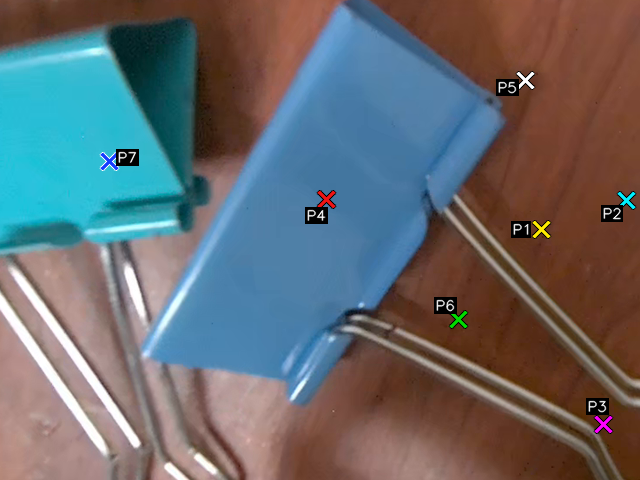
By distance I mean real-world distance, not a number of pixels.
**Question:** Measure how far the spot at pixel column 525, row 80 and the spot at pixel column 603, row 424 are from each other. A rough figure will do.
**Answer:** 2 inches.

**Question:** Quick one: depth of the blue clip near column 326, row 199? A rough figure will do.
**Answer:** 3 inches.

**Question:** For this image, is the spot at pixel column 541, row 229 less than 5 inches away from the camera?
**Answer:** Yes.

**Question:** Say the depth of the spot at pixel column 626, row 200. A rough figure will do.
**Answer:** 3 inches.

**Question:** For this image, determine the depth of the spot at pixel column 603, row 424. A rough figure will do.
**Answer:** 3 inches.

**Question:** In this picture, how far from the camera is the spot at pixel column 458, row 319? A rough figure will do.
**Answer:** 3 inches.

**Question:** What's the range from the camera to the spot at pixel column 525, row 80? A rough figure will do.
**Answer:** 3 inches.

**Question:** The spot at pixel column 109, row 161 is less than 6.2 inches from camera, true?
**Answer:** Yes.

